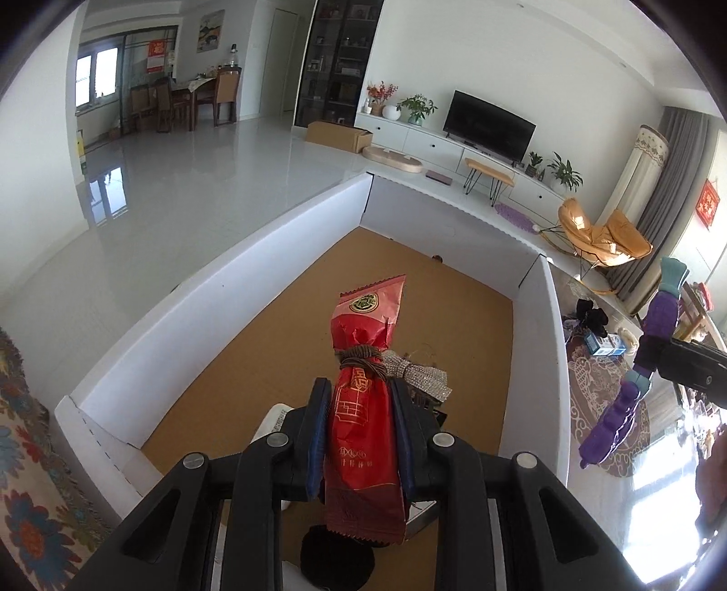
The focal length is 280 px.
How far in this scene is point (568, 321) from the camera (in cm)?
42.3

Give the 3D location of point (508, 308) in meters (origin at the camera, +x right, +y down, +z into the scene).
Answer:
(0.242, -0.012, 0.400)

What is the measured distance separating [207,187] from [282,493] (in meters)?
2.091

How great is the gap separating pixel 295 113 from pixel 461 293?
11.346 ft

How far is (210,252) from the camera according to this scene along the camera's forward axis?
3.880 ft

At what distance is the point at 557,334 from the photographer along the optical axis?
230 mm

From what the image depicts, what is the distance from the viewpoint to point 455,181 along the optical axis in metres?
2.472

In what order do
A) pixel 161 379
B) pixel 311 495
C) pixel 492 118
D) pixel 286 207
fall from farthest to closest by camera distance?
pixel 492 118 > pixel 286 207 > pixel 161 379 > pixel 311 495

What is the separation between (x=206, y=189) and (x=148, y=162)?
118.2 centimetres

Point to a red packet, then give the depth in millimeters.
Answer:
(364, 409), 99 millimeters

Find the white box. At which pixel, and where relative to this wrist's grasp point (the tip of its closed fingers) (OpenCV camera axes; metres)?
[227, 282], offset (-0.114, -0.064, 0.098)

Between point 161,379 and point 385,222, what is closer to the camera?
point 161,379

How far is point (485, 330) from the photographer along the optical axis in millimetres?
355

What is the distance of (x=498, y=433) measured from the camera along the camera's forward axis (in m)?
0.254

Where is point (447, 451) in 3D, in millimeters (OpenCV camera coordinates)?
(26, 39, 71)

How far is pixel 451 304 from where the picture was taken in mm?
376

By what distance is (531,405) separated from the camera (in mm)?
220

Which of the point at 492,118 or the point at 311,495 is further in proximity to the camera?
the point at 492,118

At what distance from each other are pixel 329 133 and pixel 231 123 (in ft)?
5.905
